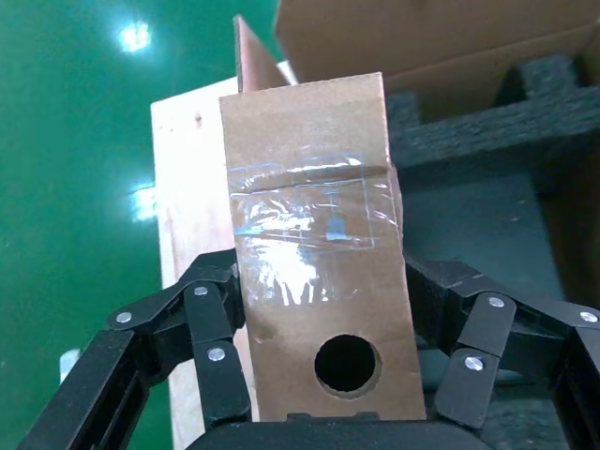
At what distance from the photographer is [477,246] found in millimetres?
453

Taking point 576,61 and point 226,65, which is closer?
point 576,61

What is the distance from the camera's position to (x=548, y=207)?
461 millimetres

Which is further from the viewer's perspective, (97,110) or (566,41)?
(97,110)

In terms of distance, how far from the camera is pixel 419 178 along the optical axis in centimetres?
43.0

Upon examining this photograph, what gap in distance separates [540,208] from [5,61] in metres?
0.77

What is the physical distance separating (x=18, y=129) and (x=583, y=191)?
2.379ft

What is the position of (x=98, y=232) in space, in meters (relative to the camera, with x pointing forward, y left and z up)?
(0.529, 0.267, -0.011)

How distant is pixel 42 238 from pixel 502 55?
0.59m

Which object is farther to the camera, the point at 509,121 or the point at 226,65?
the point at 226,65

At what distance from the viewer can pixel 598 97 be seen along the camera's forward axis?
1.136 feet

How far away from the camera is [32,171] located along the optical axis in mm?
570

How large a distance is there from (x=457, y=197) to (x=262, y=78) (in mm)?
279

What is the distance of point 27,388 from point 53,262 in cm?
17.3

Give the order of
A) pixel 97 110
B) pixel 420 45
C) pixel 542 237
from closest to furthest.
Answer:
pixel 420 45
pixel 542 237
pixel 97 110

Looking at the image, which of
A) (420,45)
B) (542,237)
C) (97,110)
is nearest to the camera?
(420,45)

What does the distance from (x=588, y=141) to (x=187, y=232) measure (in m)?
0.42

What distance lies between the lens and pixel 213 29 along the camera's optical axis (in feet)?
1.71

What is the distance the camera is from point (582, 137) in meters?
0.36

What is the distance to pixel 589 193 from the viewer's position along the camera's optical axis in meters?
0.40

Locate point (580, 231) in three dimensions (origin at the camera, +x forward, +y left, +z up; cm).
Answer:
(42.4, -28.5, -0.6)

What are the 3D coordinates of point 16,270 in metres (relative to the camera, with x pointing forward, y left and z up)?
(0.557, 0.402, -0.065)

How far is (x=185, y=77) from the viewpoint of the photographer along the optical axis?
0.52m
